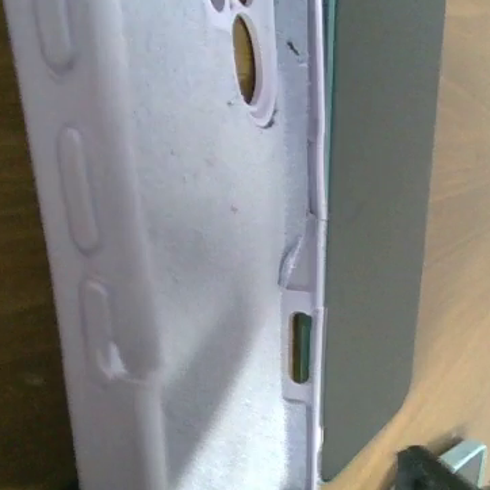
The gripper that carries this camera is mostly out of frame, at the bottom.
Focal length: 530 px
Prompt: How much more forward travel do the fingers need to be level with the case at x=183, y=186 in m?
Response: approx. 0.014 meters

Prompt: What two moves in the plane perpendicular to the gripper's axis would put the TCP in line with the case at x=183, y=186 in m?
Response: 0.013 meters left, 0.050 meters up

